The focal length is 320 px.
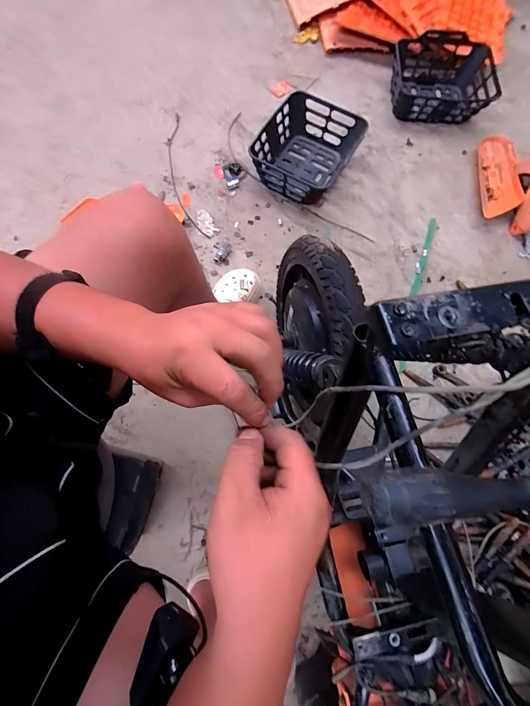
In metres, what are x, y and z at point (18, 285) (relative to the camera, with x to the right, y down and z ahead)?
(-0.229, -0.061, 0.273)

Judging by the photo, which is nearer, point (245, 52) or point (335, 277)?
point (335, 277)

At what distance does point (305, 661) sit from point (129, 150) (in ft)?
5.118

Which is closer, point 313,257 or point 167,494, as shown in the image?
point 313,257

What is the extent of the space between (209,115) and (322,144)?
0.445 meters

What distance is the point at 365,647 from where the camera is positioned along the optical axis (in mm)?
442

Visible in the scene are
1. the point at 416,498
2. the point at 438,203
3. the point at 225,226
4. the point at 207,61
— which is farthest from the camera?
the point at 207,61

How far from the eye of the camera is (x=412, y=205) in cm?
114.6

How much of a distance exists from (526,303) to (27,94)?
1.548 meters

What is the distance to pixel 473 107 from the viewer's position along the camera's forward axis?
1208 mm

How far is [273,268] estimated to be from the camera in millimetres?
1000

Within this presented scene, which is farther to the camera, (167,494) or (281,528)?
(167,494)

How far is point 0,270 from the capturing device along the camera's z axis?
0.272m

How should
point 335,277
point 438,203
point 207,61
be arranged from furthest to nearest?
point 207,61
point 438,203
point 335,277

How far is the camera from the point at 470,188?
3.952 feet

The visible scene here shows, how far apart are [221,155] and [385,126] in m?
0.642

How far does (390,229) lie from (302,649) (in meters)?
1.181

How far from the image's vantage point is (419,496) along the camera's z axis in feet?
0.578

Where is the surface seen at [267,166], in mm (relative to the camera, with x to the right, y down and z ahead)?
(-6, -598, 1051)

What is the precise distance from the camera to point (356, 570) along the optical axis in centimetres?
56.7

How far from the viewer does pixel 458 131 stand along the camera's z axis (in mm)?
1296

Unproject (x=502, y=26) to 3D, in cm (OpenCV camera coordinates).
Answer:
(90.1, -126.1, 136.6)

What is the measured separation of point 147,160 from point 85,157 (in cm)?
21.4
